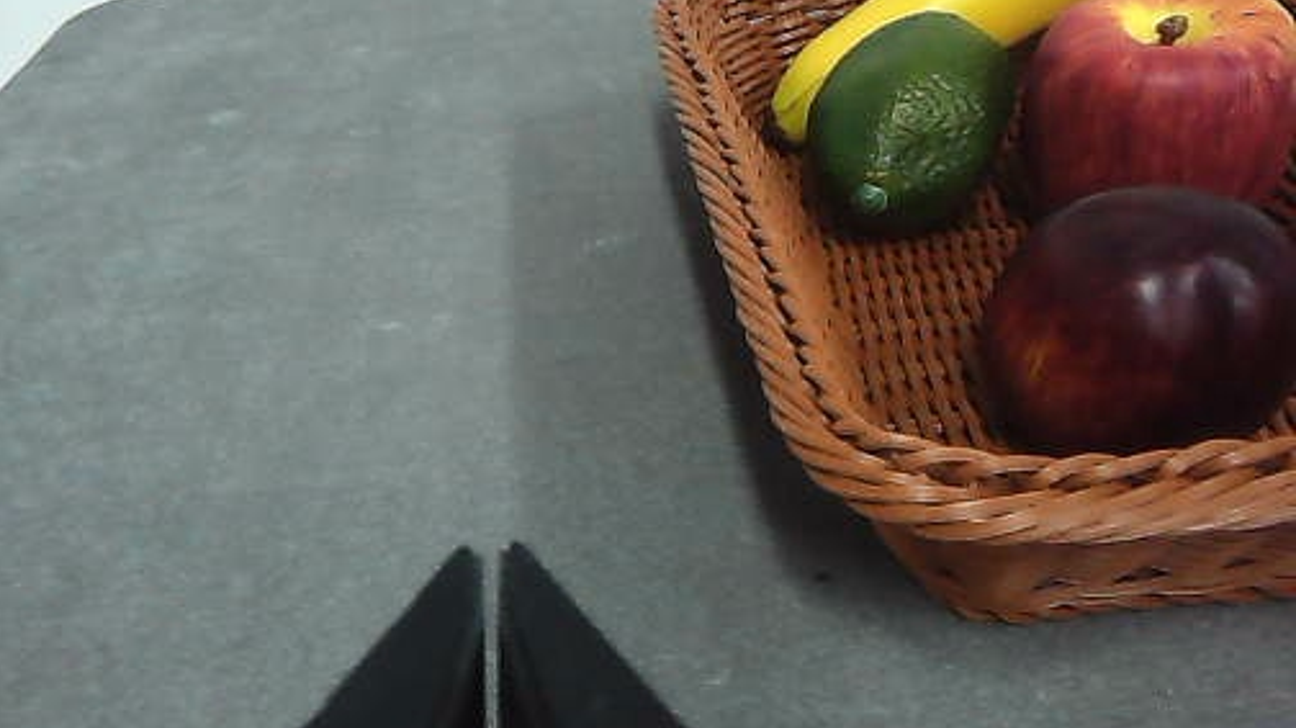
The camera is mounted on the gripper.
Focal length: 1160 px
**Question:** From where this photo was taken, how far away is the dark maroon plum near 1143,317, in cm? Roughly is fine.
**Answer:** 24 centimeters

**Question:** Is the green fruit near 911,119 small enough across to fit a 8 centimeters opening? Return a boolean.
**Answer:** True

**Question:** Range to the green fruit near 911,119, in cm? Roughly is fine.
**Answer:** 33 centimeters

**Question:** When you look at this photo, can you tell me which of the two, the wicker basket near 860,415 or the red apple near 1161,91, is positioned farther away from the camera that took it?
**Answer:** The red apple

